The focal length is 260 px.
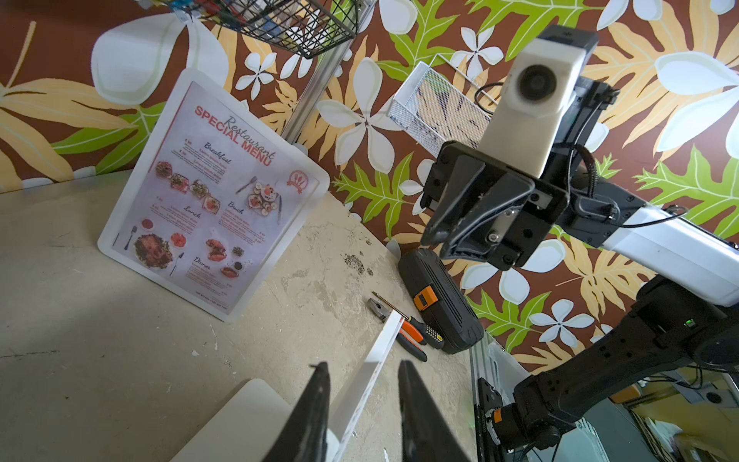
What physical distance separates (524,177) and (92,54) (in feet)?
1.406

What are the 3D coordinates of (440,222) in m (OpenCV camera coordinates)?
(0.046, -0.003, 0.165)

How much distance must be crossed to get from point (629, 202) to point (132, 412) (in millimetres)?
503

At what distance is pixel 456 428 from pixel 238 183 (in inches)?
20.93

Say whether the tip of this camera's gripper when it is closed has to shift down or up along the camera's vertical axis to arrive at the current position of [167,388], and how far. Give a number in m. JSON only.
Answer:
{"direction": "down", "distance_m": 0.098}

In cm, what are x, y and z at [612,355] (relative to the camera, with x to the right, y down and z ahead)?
(37.3, 18.1, 39.3)

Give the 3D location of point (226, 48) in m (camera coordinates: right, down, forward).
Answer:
(-0.216, -0.257, 0.395)

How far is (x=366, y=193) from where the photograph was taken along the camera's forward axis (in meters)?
0.764

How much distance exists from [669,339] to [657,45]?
493 millimetres

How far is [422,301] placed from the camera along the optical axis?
62.1 centimetres

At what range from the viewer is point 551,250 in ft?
2.159

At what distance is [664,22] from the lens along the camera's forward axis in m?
0.464

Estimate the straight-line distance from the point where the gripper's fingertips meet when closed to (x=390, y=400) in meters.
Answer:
0.388

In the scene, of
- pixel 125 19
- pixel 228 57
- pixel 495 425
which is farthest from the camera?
pixel 495 425

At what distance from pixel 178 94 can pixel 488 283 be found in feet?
2.535

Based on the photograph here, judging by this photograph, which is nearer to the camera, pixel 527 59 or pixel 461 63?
pixel 527 59

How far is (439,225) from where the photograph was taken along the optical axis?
165 millimetres

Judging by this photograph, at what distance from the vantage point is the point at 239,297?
31.8 centimetres

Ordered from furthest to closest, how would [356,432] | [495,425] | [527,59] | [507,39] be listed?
[507,39] > [495,425] > [356,432] > [527,59]

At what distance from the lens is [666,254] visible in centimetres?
27.6

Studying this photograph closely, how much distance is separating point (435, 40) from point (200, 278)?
63.2 centimetres

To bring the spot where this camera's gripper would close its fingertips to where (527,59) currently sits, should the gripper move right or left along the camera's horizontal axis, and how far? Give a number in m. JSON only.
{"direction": "right", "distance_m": 0.097}

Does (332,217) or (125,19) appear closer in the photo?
(125,19)

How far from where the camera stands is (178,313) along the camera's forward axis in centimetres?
30.3

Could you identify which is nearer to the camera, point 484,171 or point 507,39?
point 484,171

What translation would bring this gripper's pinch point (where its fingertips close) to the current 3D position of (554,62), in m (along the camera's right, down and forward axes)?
(0.108, -0.140, 0.055)

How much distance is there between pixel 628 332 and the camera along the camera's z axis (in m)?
0.383
